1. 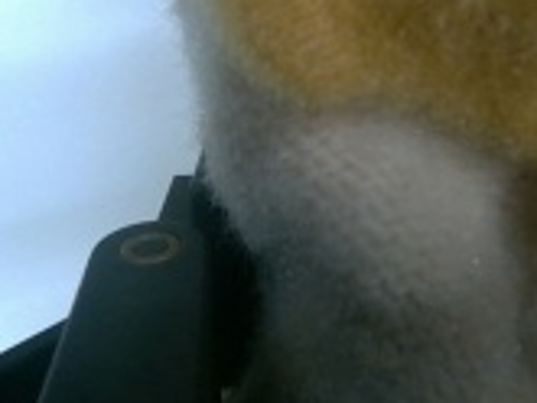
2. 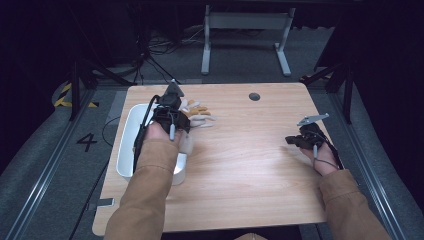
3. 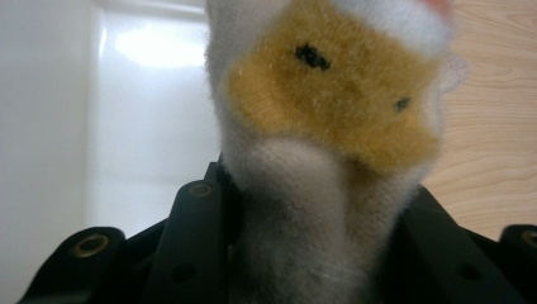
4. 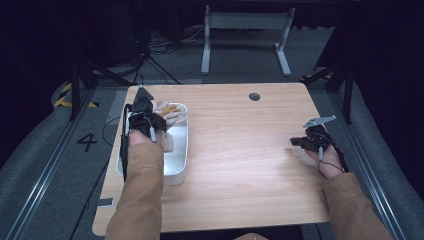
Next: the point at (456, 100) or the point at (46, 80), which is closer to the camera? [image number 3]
The point at (46, 80)
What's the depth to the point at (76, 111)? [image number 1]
24.7 centimeters
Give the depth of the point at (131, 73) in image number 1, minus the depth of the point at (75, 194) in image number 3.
4.6 centimeters
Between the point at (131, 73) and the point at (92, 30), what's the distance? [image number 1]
2.0 centimeters
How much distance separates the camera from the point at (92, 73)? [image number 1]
24.7 centimeters
